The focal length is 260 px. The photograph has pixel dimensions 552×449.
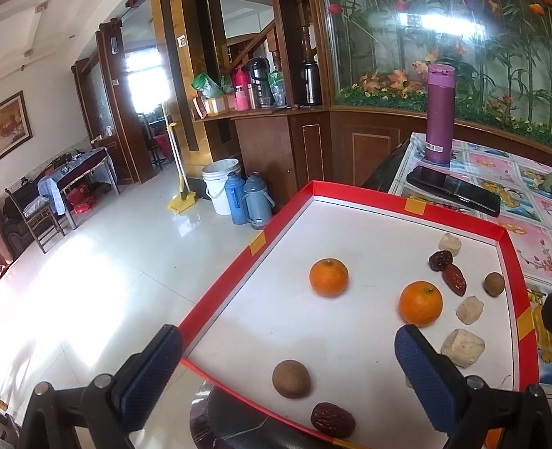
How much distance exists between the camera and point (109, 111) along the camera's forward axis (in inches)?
111.41

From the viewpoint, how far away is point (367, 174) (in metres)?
1.48

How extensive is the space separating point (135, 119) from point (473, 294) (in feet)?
12.50

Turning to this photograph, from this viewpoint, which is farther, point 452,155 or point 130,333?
point 130,333

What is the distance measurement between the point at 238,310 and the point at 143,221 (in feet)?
7.62

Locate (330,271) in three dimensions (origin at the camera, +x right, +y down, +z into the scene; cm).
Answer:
(4.2, 3.6, 19.2)

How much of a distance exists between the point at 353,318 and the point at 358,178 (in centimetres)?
146.8

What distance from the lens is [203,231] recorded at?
72.42 inches

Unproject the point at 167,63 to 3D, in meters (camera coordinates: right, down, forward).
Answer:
(-0.913, -1.364, 1.699)

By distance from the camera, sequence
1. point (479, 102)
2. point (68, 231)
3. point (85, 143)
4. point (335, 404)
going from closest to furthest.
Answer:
point (335, 404)
point (479, 102)
point (68, 231)
point (85, 143)

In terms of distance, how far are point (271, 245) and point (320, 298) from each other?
8.1 cm

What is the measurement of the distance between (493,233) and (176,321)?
1.32 metres

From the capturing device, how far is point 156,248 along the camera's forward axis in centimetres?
177.3

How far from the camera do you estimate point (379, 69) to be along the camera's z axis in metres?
1.16

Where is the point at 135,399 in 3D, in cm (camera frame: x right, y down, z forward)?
(-4.5, 5.3, 5.7)

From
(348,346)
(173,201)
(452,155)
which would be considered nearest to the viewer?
(348,346)

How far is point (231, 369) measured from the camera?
15.8 centimetres

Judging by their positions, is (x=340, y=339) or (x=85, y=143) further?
(x=85, y=143)

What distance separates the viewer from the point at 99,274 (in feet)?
5.32

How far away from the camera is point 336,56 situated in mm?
1255

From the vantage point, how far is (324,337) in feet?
0.56

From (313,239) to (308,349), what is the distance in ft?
0.42

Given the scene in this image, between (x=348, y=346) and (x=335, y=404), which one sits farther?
(x=348, y=346)
